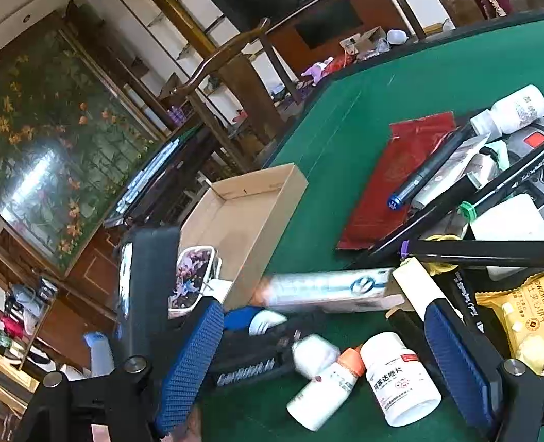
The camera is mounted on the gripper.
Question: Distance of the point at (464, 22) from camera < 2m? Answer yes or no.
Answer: yes

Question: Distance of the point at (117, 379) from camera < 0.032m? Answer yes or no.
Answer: no

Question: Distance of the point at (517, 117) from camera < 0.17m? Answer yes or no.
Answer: no

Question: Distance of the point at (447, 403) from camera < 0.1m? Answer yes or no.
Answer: no

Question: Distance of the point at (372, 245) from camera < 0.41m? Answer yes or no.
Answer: yes

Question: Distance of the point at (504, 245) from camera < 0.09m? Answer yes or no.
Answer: no

